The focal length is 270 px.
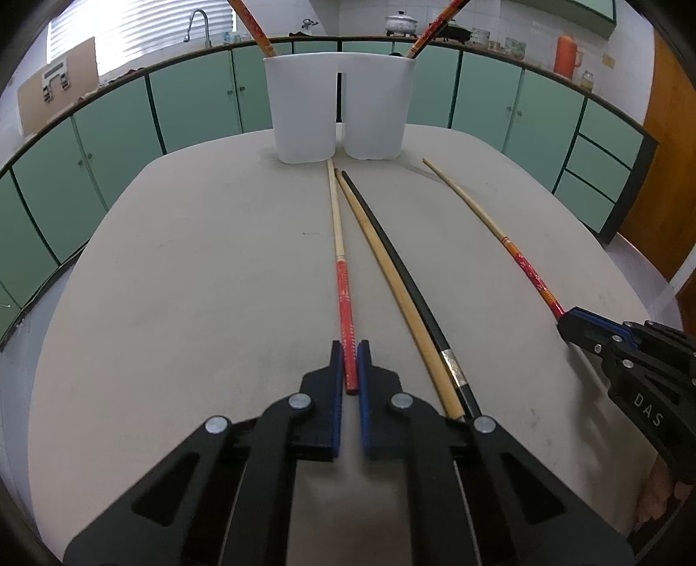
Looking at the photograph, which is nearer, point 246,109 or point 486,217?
point 486,217

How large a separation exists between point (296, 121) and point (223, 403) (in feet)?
0.829

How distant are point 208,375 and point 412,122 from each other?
1.869 metres

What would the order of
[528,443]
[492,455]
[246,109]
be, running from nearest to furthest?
[492,455], [528,443], [246,109]

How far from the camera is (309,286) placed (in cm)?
15.7

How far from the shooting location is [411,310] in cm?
14.1

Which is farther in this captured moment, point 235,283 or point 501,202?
point 501,202

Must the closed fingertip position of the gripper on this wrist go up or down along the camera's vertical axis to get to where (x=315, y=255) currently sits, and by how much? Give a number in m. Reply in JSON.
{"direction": "up", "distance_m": 0.055}

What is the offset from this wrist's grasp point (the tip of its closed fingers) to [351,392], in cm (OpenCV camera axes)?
(0.1, 1.3, -1.7)

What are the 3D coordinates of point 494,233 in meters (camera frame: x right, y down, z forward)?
(0.121, -0.044, 0.197)

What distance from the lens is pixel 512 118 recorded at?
1.054 metres

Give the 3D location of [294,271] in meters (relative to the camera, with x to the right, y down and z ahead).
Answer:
(-0.034, -0.009, 0.164)

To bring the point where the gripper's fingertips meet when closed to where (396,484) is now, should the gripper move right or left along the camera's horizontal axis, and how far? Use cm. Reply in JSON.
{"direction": "right", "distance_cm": 1.9}

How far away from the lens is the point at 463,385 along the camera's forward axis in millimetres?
113

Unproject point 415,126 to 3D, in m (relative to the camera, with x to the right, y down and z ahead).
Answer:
(0.112, -0.270, 0.388)

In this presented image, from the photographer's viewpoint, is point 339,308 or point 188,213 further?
point 188,213

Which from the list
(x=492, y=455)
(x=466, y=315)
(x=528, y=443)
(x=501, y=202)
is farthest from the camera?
(x=501, y=202)

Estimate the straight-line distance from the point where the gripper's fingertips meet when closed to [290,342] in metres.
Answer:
0.030

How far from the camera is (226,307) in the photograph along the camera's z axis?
0.477 feet

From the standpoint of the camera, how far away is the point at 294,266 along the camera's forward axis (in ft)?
0.550

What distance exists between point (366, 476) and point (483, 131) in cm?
169.5

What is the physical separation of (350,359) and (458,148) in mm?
352

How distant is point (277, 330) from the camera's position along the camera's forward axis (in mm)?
137

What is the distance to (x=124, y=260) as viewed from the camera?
173 mm

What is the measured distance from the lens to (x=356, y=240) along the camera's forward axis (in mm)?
184

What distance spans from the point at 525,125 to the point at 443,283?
152.4 centimetres

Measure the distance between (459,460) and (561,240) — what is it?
242mm
